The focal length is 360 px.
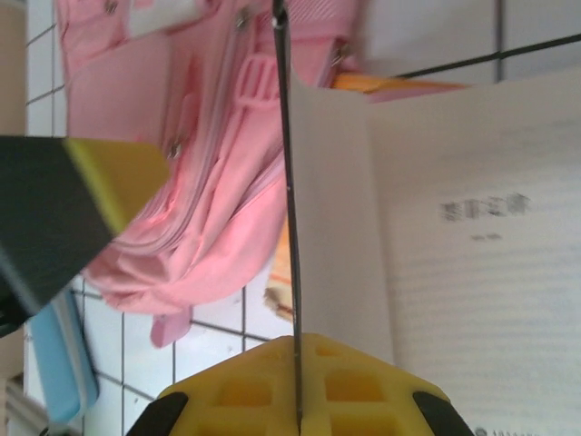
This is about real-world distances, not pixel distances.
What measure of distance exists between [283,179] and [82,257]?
0.481 feet

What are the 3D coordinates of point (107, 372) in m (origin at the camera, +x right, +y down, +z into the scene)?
(-0.235, 0.194, 0.457)

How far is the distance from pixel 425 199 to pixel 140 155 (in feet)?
0.52

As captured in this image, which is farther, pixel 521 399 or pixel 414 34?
pixel 414 34

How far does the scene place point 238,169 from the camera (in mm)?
242

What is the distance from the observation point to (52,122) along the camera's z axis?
554 millimetres

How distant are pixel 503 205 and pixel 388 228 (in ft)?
0.21

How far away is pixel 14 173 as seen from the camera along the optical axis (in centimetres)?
10.6

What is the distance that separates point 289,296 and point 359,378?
18.9 cm

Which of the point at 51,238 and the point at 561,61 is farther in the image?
the point at 561,61

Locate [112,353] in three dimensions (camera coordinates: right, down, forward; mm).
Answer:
(-226, 167, 451)

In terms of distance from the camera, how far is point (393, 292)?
0.22m

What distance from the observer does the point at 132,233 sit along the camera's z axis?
0.938ft

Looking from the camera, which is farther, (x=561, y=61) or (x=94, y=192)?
(x=561, y=61)

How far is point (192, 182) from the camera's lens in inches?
9.69

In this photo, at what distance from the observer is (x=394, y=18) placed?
24.3 centimetres

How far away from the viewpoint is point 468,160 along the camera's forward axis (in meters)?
0.21
